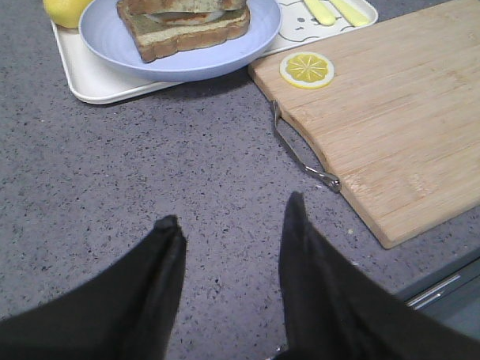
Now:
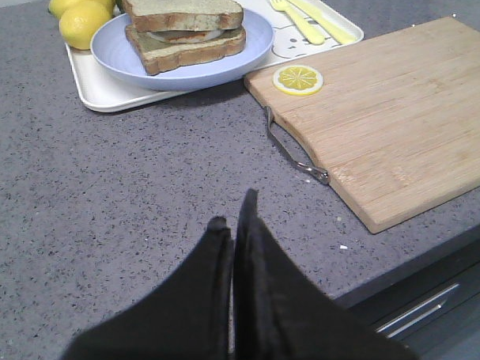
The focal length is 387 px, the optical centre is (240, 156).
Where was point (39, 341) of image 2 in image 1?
out of view
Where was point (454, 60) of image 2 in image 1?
[474, 48]
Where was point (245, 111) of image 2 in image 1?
[249, 105]
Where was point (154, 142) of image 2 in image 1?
[152, 139]
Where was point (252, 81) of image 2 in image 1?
[257, 70]
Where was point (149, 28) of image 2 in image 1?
[143, 10]
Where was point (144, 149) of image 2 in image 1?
[141, 147]
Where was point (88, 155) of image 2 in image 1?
[81, 154]
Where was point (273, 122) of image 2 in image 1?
[280, 118]
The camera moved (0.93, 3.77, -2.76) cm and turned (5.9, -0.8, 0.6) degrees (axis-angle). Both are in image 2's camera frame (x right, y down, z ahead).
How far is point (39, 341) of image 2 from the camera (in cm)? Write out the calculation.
Same point in image 1: out of view, so can't triangulate
Depth by eye ≈ 26.2 cm
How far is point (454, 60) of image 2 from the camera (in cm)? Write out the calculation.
Same point in image 1: (474, 48)
Lens distortion: small
Without the rotation = (474, 48) rotated by (-5.9, 0.8, -0.6) degrees = (475, 87)
Disparity in y = 87 - 60 = 27 px
Pixels from centre = 87 - 156 = -69 px
Depth = (focal length × move down - pixels from centre × move ahead) / disparity = (387 × 3.77 - (-69) × (-2.76)) / 27 = (1458.99 - 190.44) / 27 = 1268.55 / 27 = 47.0 cm
